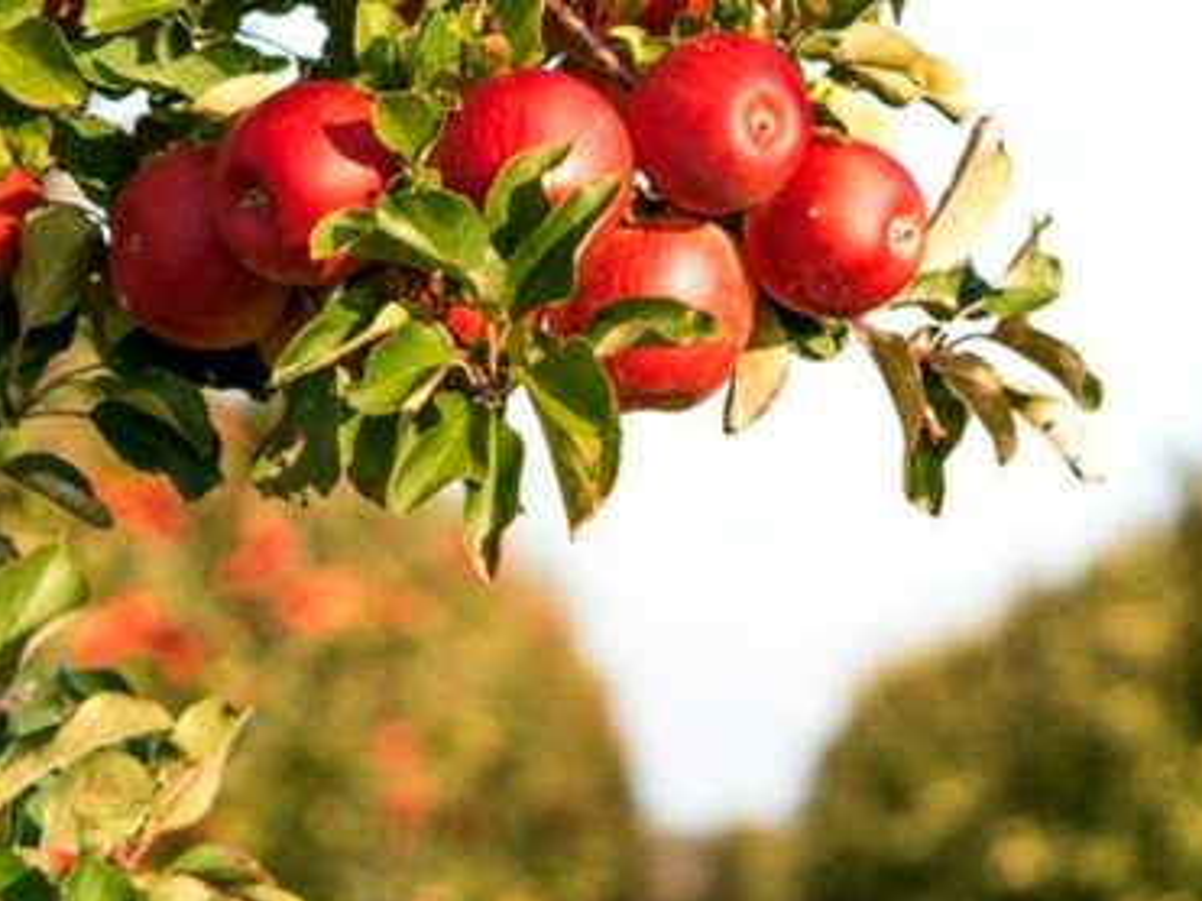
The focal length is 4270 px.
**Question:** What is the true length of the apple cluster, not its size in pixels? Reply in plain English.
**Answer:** End to end, the apple cluster spans about 0.33 m.

